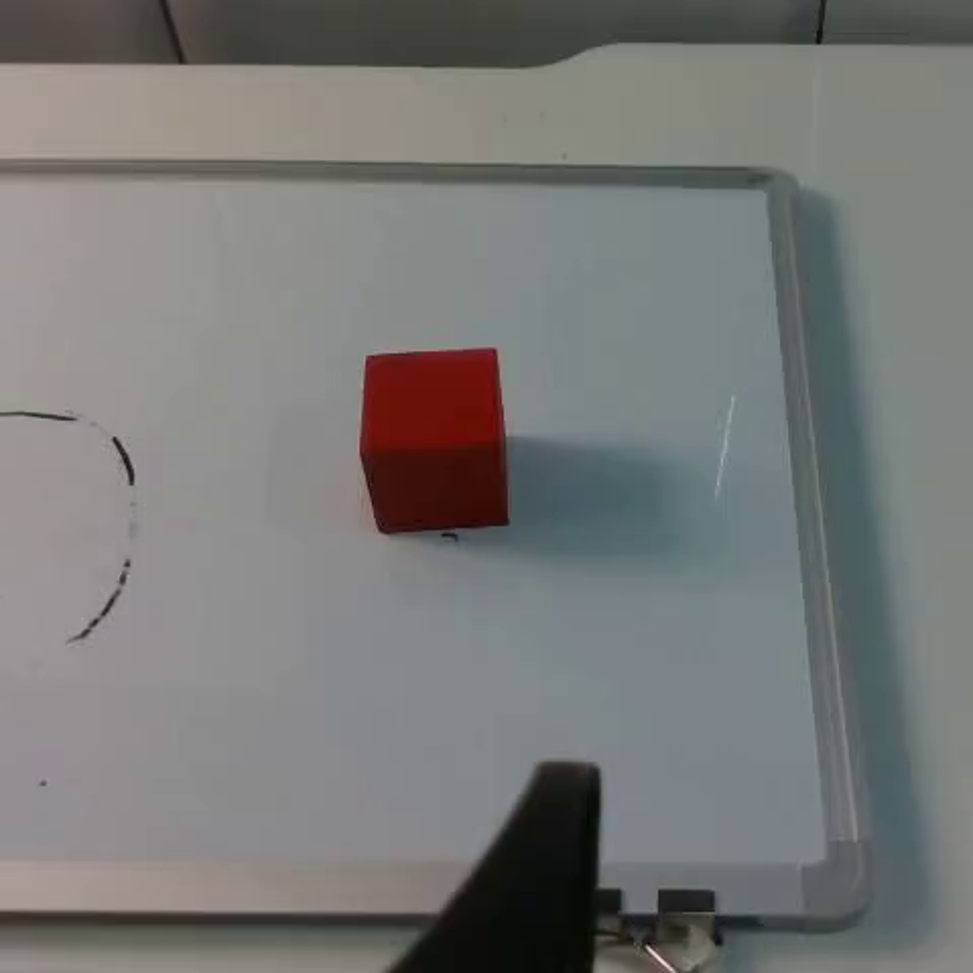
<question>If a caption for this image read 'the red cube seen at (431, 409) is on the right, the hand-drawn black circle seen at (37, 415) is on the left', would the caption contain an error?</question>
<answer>no</answer>
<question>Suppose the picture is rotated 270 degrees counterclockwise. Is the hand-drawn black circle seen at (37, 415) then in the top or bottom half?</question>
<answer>top</answer>
